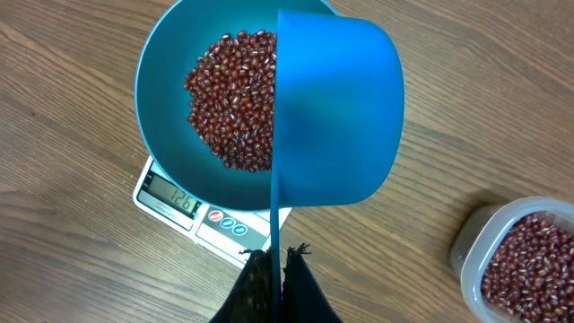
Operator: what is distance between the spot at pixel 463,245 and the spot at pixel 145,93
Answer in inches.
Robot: 12.0
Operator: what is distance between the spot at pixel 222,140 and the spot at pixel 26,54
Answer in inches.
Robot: 10.2
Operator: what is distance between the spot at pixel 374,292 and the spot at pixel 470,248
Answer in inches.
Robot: 4.2
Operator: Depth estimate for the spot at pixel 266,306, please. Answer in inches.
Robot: 2.4
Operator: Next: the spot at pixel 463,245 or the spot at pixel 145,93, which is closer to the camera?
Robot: spot at pixel 145,93
